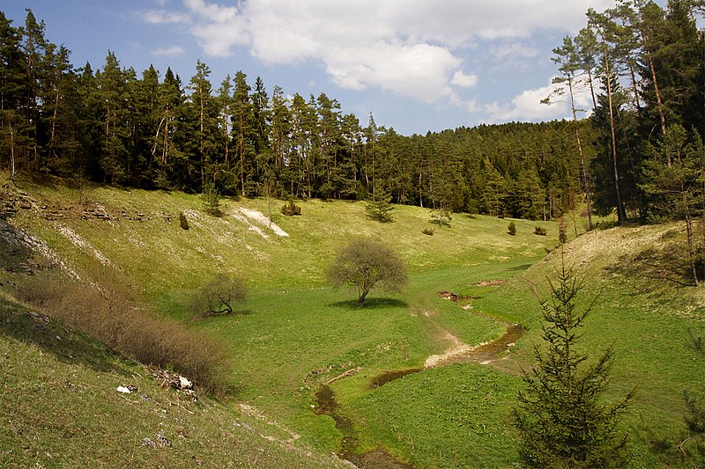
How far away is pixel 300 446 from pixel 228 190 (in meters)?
67.4

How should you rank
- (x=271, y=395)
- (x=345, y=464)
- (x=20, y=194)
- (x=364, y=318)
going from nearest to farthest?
(x=345, y=464), (x=271, y=395), (x=364, y=318), (x=20, y=194)

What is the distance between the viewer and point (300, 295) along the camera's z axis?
48281mm

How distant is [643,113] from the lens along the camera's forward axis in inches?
1672

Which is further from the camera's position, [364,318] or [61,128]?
[61,128]

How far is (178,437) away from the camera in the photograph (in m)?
11.1

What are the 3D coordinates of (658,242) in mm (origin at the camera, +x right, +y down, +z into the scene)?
(27684, 717, 35438)

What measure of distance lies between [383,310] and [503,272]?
2697cm

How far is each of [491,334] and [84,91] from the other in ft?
228

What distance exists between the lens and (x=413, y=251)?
2955 inches

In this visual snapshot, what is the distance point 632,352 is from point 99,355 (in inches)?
1130

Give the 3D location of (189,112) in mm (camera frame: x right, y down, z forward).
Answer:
(-32163, -24100, 77125)

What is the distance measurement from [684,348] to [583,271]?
54.1 feet

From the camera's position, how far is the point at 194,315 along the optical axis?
3781 centimetres

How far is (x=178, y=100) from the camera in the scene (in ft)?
259

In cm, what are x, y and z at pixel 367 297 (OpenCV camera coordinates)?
(177, 771, 4762)

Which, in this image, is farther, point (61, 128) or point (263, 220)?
point (263, 220)

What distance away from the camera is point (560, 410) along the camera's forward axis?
974 cm

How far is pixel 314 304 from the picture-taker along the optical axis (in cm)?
4275

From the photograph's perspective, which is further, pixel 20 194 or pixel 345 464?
pixel 20 194

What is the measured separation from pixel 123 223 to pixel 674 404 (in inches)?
2337

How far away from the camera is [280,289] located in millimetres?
52469

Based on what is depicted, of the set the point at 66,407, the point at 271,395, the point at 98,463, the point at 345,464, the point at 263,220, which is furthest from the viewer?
the point at 263,220
